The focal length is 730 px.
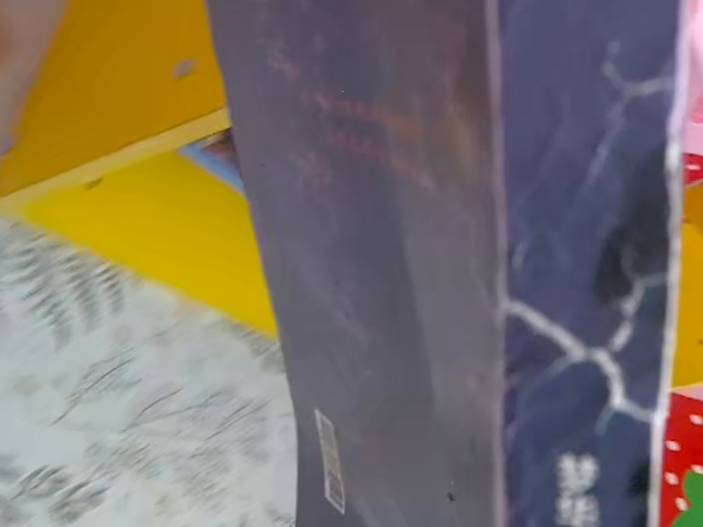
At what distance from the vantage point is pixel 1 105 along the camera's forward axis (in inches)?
19.31

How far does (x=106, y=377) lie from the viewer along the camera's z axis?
509 millimetres

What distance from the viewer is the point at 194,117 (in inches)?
14.91

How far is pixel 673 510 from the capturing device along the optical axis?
2.806 feet

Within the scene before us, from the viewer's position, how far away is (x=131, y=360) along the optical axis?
52.3cm

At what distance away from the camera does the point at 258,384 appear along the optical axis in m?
0.597

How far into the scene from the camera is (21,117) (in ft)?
1.628

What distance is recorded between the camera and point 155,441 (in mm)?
526

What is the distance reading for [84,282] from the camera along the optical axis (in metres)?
0.508

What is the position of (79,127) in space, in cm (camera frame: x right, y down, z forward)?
(-13.7, -7.1, 44.7)
